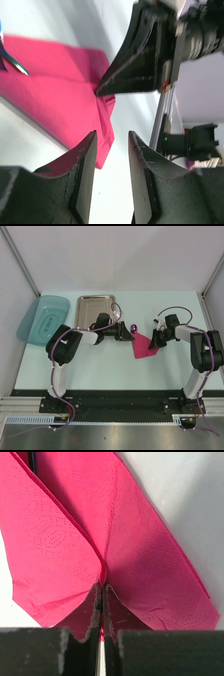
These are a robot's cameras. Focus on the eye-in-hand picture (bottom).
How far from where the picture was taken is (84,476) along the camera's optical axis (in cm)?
13.5

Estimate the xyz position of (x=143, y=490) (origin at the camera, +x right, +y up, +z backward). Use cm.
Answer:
(1.8, 4.2, -13.1)

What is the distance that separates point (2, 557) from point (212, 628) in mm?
201

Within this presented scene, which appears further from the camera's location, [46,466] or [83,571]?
[83,571]

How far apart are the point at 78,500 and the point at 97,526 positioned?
0.066 ft

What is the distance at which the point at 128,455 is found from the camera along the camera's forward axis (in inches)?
4.96

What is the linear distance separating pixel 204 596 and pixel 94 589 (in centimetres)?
6.6

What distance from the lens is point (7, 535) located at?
0.591 ft

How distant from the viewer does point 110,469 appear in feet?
0.42

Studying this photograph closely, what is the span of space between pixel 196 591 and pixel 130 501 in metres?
0.07

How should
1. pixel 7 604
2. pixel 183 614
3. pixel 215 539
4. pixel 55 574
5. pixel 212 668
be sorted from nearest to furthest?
pixel 212 668, pixel 215 539, pixel 183 614, pixel 55 574, pixel 7 604

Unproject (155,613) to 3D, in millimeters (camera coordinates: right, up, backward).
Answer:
(30, -33, -159)

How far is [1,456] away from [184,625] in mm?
165

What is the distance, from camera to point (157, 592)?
0.495 feet

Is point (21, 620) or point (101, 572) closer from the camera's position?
point (101, 572)

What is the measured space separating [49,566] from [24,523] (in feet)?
0.12

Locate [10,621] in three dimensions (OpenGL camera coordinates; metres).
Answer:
(-0.131, -0.074, -0.288)

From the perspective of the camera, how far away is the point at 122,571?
154 millimetres

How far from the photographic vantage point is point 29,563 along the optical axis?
0.19 meters

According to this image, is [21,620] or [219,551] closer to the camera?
[219,551]

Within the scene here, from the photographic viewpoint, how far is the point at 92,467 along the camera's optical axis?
13.1 centimetres

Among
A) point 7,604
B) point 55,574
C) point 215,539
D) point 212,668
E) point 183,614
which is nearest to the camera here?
point 212,668

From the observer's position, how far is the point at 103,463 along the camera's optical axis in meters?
0.13
